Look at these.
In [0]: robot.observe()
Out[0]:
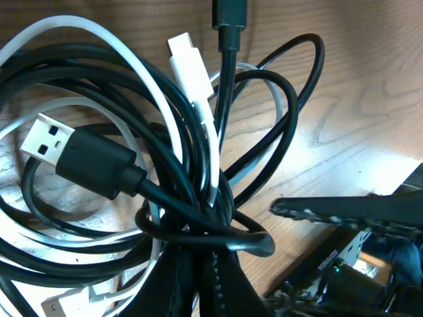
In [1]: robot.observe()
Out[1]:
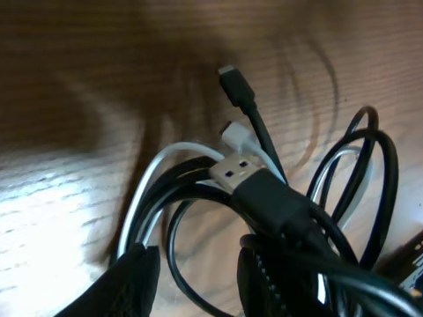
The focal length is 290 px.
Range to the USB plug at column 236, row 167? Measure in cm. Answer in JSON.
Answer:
{"result_cm": 9.8}
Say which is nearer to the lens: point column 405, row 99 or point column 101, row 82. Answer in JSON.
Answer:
{"result": "point column 101, row 82"}
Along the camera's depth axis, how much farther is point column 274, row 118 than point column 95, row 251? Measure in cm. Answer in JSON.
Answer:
{"result_cm": 4.0}
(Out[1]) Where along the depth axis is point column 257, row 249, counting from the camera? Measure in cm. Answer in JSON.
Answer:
{"result_cm": 8.7}
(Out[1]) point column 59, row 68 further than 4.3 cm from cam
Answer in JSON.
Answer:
{"result": true}
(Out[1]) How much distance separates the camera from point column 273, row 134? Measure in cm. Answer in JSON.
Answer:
{"result_cm": 17.9}
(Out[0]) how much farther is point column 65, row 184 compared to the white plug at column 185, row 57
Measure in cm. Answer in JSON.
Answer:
{"result_cm": 5.6}
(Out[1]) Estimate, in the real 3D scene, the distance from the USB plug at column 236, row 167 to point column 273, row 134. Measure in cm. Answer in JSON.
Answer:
{"result_cm": 8.7}
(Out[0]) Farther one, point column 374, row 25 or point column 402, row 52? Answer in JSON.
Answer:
{"result": "point column 402, row 52"}
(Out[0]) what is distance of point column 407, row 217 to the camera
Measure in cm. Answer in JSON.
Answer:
{"result_cm": 8.9}
